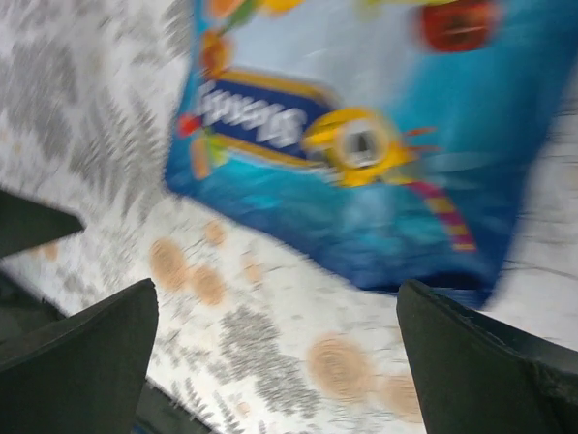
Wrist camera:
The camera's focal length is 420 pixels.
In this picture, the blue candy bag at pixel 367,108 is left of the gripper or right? right
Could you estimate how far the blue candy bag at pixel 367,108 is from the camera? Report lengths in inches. 6.3 inches
